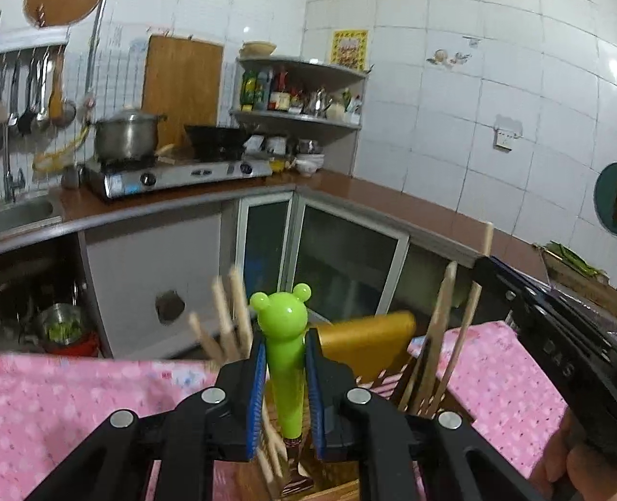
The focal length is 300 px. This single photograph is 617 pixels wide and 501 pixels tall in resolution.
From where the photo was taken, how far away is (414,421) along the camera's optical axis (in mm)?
71

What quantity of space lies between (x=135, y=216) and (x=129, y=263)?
0.528 ft

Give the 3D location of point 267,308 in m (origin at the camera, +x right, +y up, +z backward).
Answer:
(-0.016, -0.023, -0.114)

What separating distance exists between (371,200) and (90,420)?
122.2 centimetres

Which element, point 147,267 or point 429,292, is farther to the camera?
point 429,292

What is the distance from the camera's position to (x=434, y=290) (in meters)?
1.062

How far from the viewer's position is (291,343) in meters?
0.112

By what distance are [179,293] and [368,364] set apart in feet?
3.464

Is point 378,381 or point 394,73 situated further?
point 394,73

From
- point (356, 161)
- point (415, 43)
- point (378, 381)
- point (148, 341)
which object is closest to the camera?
point (378, 381)

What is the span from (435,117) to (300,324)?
1.608 m

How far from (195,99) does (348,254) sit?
1075 mm

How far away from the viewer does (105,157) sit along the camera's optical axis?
0.821m

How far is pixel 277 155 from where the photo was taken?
1.561 m

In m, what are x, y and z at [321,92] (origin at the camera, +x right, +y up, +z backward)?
(0.085, 0.857, -1.463)

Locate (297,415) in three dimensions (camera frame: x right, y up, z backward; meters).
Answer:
(-0.004, -0.078, -0.126)

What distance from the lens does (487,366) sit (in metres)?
0.399

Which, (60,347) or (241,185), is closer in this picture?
(60,347)

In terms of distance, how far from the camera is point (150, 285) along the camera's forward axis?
96.4 centimetres

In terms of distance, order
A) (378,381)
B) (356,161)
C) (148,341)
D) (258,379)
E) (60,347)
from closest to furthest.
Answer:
(258,379) → (378,381) → (60,347) → (148,341) → (356,161)

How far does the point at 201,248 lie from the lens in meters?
1.111

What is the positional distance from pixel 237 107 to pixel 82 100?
867 mm

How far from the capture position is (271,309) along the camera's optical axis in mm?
113
